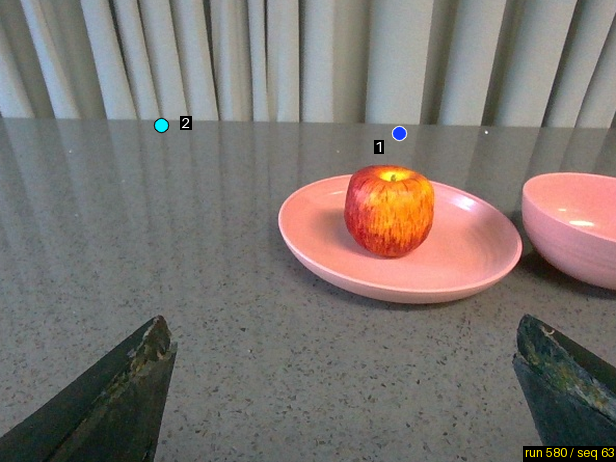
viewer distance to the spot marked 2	675 mm
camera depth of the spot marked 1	672 mm
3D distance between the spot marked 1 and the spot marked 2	388 mm
